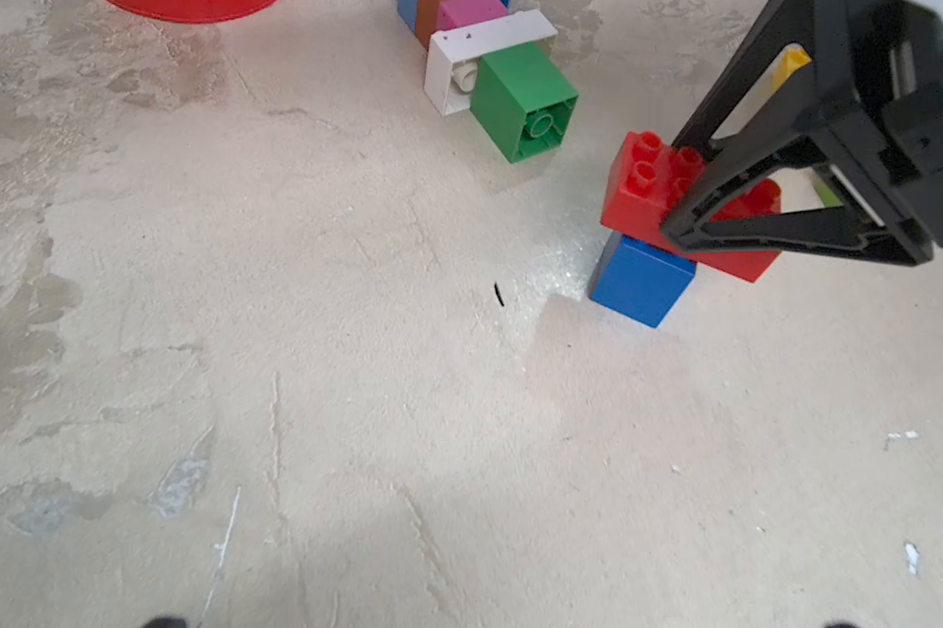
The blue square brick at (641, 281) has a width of 3.4 cm.
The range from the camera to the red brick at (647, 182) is 23.9 cm.
